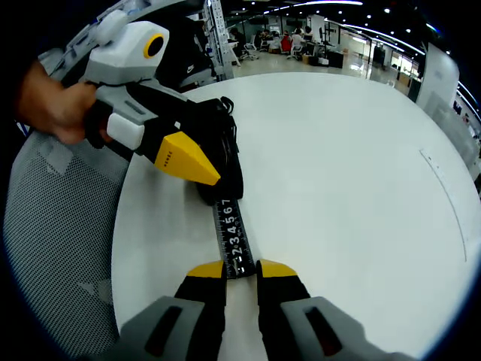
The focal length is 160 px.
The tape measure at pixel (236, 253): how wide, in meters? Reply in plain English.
In reality, the tape measure at pixel (236, 253) is 0.023 m wide.
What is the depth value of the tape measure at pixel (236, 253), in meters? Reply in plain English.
The camera sees the tape measure at pixel (236, 253) at a depth of 0.113 m.
